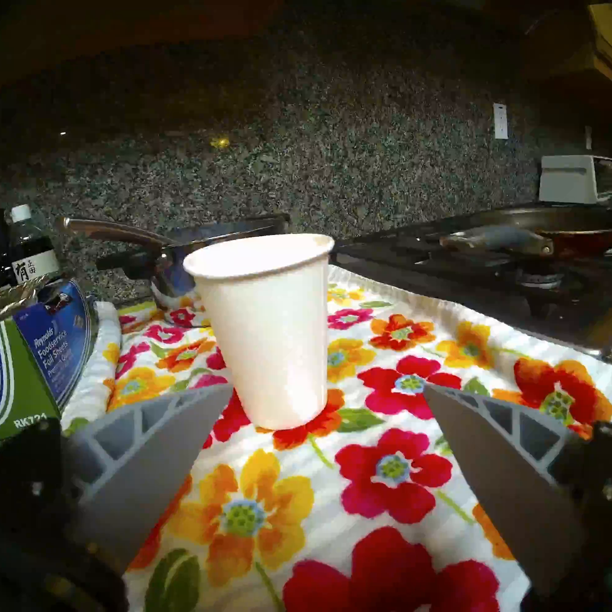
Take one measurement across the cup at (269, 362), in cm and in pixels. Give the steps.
Physical size ~ 12.6 cm
Opposite edges: (257, 237), (277, 430)
Apparent size = sqrt((277 - 257)**2 + (430 - 237)**2) = 194 px
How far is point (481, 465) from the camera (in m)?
0.076
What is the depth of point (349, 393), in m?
0.208
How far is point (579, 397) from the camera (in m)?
0.145
